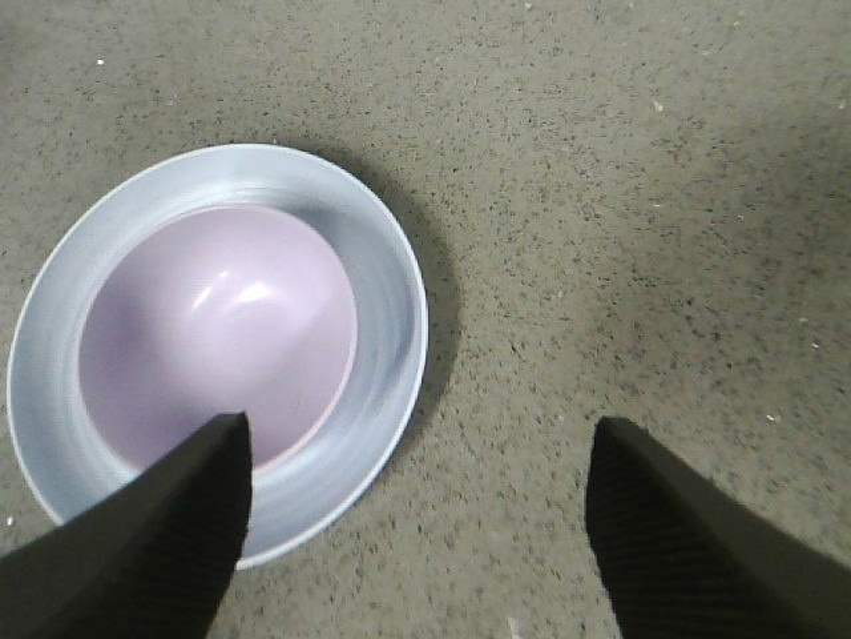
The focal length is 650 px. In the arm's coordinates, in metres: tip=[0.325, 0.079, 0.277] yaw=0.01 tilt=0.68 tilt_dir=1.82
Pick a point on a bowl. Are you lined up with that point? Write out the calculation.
Bowl: pixel (241, 278)
Where the gripper would land if lowered vertically: (500, 482)
Offset right in the image ~ -0.138 m
Offset up in the image ~ 0.105 m
Image right, in the arm's axes = (cos(yaw), sin(yaw)) = (cos(0.01), sin(0.01)) = (1.000, 0.010)
Image up, in the arm's axes = (-sin(yaw), cos(yaw)) = (-0.010, 1.000)
Move = offset right * image right + offset up * image up = -0.138 * (1.000, 0.010) + 0.105 * (-0.010, 1.000) = (-0.139, 0.104) m
Goal = tip + move = (0.325, 0.079) + (-0.139, 0.104) = (0.186, 0.183) m
Length of the move = sqrt((-0.139)**2 + 0.104**2) = 0.174 m
Lined up (within 0.02 m)? 0.174 >= 0.02, so no
